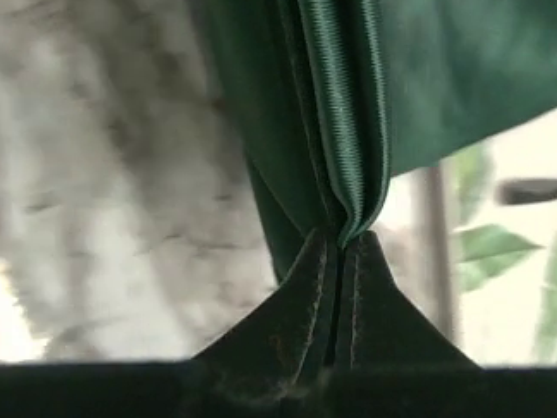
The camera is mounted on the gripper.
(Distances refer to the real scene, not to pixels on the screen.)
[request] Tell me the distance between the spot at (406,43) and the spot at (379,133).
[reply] That's roughly 0.122 m.
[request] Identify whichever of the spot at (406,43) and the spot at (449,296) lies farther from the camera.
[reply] It would be the spot at (449,296).
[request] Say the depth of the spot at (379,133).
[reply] I'd estimate 0.131 m.
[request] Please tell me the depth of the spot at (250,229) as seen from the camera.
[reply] It's 0.239 m away.
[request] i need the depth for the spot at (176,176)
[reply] It's roughly 0.220 m from the lens.
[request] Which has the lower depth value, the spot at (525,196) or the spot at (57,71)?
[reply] Looks like the spot at (57,71).
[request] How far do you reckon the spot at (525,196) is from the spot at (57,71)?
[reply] Around 0.215 m.
